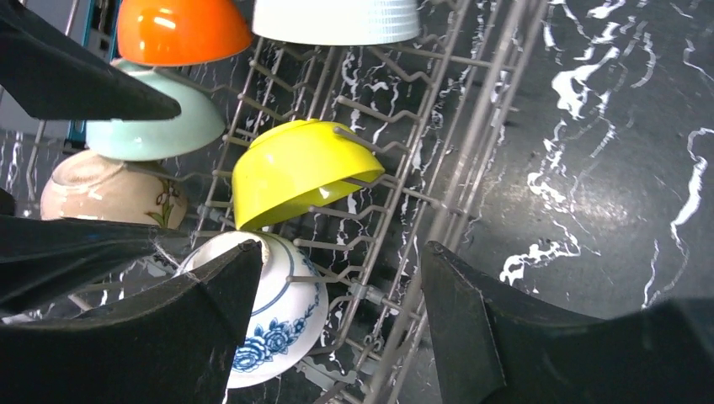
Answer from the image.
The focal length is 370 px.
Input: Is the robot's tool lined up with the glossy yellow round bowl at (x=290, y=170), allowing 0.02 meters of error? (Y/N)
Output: N
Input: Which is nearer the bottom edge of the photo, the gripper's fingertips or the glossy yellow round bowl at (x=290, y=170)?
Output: the gripper's fingertips
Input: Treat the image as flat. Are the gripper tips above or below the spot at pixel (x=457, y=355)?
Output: above
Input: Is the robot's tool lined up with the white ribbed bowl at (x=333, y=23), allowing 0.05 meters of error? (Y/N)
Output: Y
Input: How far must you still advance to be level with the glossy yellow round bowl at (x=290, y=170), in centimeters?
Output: 7 centimeters
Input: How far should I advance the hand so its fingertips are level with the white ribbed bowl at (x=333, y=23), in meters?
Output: 0.13 meters
